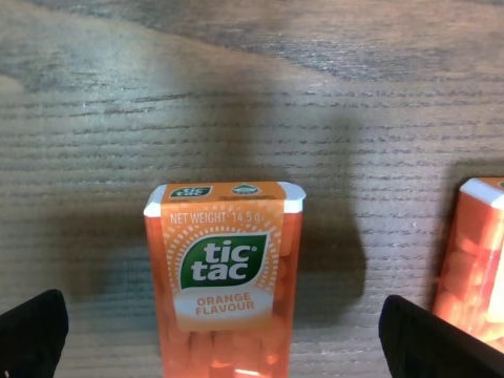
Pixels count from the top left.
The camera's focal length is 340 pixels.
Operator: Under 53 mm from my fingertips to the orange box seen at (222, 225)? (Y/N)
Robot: Y.
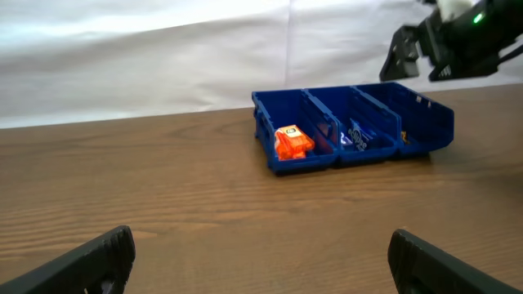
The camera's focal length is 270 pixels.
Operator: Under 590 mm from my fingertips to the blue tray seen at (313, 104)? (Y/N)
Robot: Y.
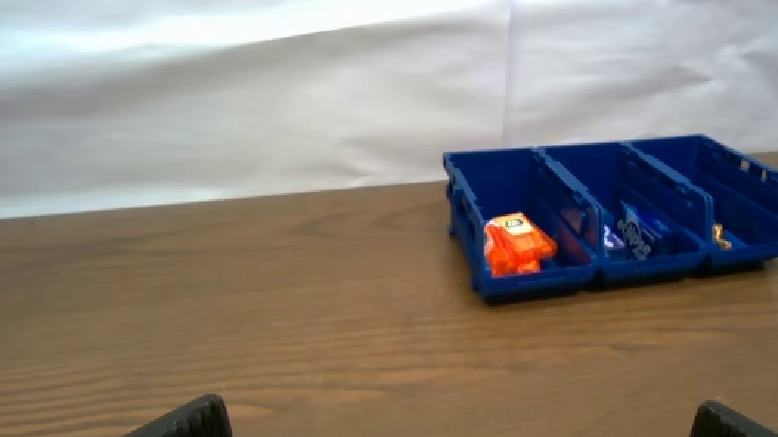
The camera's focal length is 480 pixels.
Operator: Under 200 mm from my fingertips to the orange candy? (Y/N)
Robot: N.
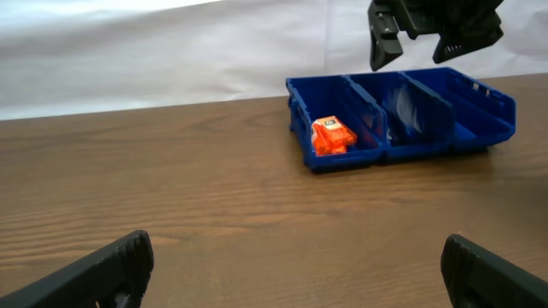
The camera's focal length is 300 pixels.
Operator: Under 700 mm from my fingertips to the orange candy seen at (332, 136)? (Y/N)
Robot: Y.
